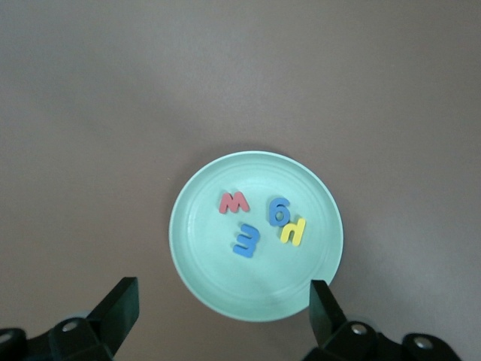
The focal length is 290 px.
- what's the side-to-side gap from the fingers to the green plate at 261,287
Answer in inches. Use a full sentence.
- The side-to-side move that centers the gripper on the green plate at 261,287 is 1.3 in right.
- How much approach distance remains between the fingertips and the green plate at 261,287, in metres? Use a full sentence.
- The approach-axis offset between the TCP and the green plate at 261,287 is 0.186 m.
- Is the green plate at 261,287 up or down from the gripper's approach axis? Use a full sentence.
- In the gripper's own frame, pointing straight at the green plate at 261,287 requires the gripper to move down.
